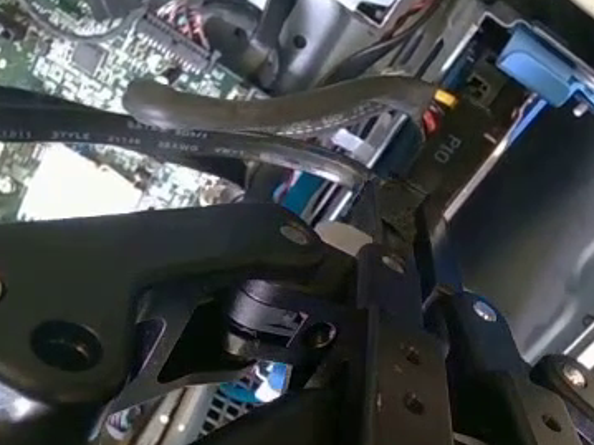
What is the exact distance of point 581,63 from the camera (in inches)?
5.34

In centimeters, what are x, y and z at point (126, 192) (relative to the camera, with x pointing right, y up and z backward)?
(-7.8, 1.3, -31.5)

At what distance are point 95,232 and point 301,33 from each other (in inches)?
8.52

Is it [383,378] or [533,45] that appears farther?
[533,45]

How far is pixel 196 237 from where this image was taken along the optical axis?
0.10m

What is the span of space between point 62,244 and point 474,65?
3.79 inches

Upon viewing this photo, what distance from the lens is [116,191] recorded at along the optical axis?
315 millimetres

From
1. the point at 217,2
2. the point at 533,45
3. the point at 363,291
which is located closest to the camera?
the point at 363,291

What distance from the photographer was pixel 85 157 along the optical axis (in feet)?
1.02

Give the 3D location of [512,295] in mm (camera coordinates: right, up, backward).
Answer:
(71, -24, -208)

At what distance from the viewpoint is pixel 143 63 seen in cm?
29.3

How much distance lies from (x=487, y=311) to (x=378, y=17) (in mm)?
109

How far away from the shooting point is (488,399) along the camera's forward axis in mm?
94

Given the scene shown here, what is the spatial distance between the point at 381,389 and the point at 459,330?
37mm

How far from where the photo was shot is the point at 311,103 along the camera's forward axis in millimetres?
140

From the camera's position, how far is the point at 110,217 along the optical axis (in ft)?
0.31

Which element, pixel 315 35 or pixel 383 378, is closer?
pixel 383 378
